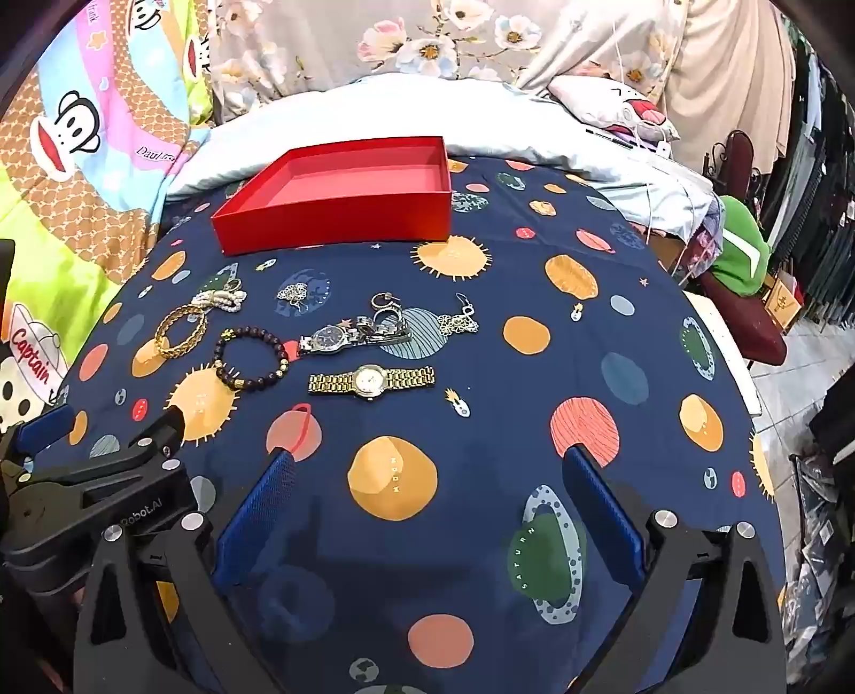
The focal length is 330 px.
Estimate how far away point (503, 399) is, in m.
0.195
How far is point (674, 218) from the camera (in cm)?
48.0
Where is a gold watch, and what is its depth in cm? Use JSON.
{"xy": [371, 380], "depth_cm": 19.7}
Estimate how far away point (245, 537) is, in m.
0.069
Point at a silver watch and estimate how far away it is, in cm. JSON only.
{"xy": [348, 333], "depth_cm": 22.3}
